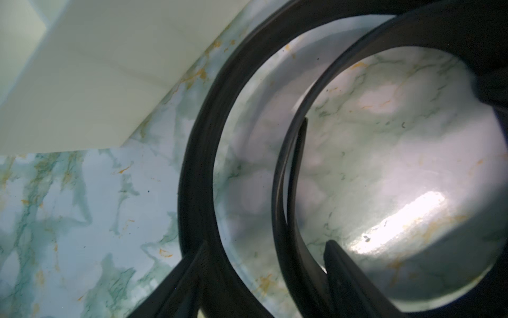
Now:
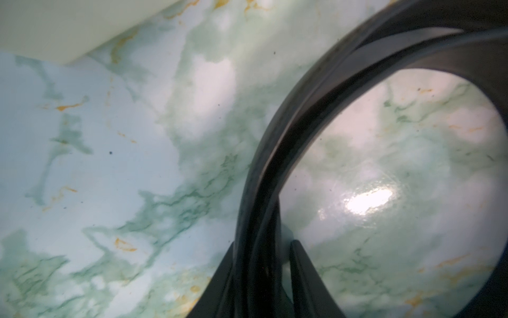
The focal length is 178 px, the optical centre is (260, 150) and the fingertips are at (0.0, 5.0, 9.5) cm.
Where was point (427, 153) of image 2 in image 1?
[352, 132]
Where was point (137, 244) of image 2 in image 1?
[172, 250]
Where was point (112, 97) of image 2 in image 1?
[144, 157]
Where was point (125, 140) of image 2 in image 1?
[154, 181]
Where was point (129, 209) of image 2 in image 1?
[164, 226]
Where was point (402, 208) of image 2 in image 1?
[350, 181]
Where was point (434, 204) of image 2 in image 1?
[376, 171]
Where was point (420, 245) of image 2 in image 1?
[379, 209]
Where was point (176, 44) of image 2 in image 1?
[171, 116]
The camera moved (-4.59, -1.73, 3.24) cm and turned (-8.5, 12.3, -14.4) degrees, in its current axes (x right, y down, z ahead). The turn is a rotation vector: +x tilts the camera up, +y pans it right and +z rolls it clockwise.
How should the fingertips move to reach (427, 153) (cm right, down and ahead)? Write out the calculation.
Same point in image 1: (352, 132)
Lens distortion: small
Corrected for the turn = (352, 132) rotated by (8.5, -12.3, 14.4) degrees = (314, 125)
Shift in x = 314 - 427 = -113 px
Pixels from centre = 314 - 260 = 54 px
Depth = (focal length × move right - pixels from centre × move ahead) / shift = (178 × (-4.59) - 54 × 3.24) / (-113) = (-817.02 - 174.96) / (-113) = -991.98 / (-113) = 8.8 cm
Right of the camera = (x - centre x) × depth / focal length = (427 - 260) × 8.8 / 178 = 8.3 cm
Down from the camera = (y - centre y) × depth / focal length = (153 - 150) × 8.8 / 178 = 0.1 cm
From the fingertips = (right, down, depth) - fingertips = (8.3, 0.1, 8.8) - (0.0, 5.0, 9.5) = (8.3, -4.9, -0.7) cm
Is that point where the fingertips would close? no
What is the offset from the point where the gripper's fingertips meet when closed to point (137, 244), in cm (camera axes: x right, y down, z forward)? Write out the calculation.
Same point in image 1: (172, 250)
Lens distortion: small
Corrected for the turn = (172, 250) rotated by (8.5, -12.3, 14.4) degrees = (104, 199)
Shift in y = 199 - 244 = -45 px
Pixels from centre = 199 - 150 = 49 px
Depth = (focal length × move down - pixels from centre × move ahead) / shift = (178 × (-1.73) - 49 × 3.24) / (-45) = (-307.94 - 158.76) / (-45) = -466.7 / (-45) = 10.4 cm
Right of the camera ≈ -7.3 cm
Down from the camera ≈ 5.1 cm
From the fingertips = (right, down, depth) - fingertips = (-7.3, 5.1, 10.4) - (0.0, 5.0, 9.5) = (-7.3, 0.1, 0.9) cm
Is that point where the fingertips would close? no
